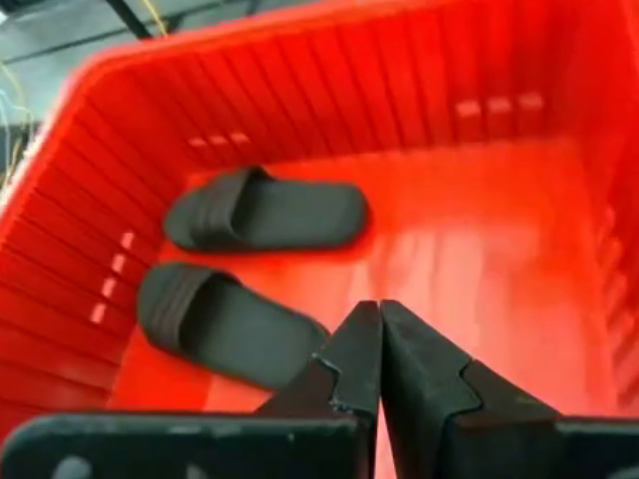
Prompt: Find the distance between the point at x=518, y=226 and the camera. Answer in inches.
Response: 18.7

Prompt: Given the point at x=23, y=44 and the point at x=550, y=108, return the one farther from the camera.
Response: point at x=23, y=44

Prompt: How much distance separates the camera from the point at x=450, y=100 in inches?
Response: 19.7

Prompt: Which lies at the greater depth: the point at x=180, y=219 or the point at x=191, y=9?
Response: point at x=191, y=9

Prompt: how far away is the point at x=276, y=229 from the camera in this shot
Answer in inches.
Response: 21.6

